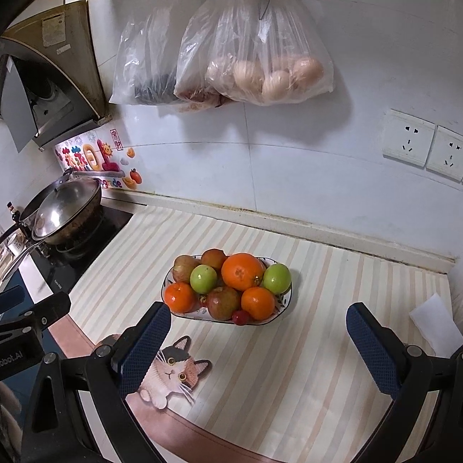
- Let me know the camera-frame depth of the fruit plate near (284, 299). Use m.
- roughly 0.419 m
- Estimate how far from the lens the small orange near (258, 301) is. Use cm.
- roughly 37.5 cm
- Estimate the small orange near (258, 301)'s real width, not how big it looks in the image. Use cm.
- roughly 6.4 cm
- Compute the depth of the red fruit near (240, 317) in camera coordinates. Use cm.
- roughly 37.2 cm
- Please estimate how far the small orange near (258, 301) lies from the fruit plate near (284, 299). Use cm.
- roughly 6.7 cm
